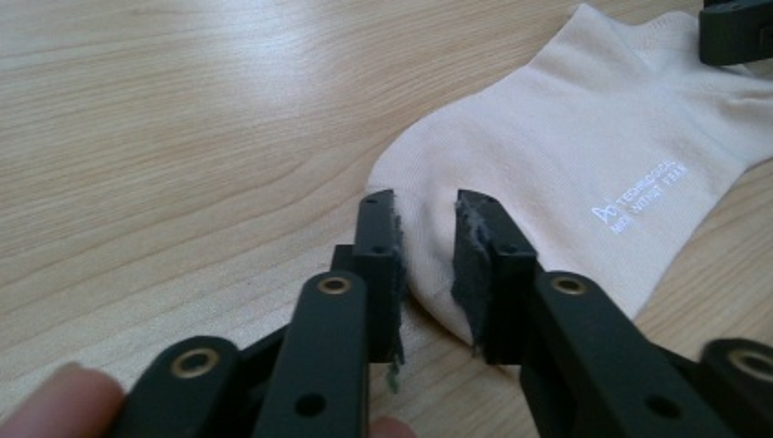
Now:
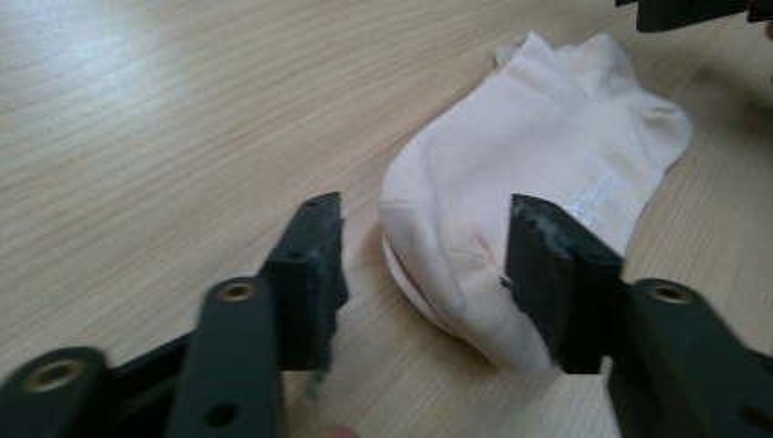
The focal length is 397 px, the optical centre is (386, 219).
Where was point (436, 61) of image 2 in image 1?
[749, 208]
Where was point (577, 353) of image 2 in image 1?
on the gripper
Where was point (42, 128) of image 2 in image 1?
[275, 283]
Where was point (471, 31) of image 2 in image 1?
out of view
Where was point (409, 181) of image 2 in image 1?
moved
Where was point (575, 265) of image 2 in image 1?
on the gripper
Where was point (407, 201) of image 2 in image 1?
moved
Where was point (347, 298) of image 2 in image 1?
moved
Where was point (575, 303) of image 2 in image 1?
on the gripper
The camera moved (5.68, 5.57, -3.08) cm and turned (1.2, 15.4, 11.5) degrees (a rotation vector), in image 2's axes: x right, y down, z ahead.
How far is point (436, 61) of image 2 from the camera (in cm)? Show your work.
Match in image 1: (749, 208)
Lens distortion: small
Corrected for the turn = (749, 208) rotated by (-1.2, -15.4, -11.5) degrees = (582, 167)
Disparity in x = 582 - 436 = 146 px
Pixels from centre = 582 - 386 = 196 px
Depth = (focal length * move right - pixels from centre * move ahead) / disparity = (397 * 5.68 - 196 * (-3.08)) / 146 = (2254.96 - (-603.68)) / 146 = 2858.64 / 146 = 19.6 cm
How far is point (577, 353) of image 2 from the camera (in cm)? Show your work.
Match in image 1: it moves with the camera, so can't triangulate
Estimated depth ≈ 7.6 cm
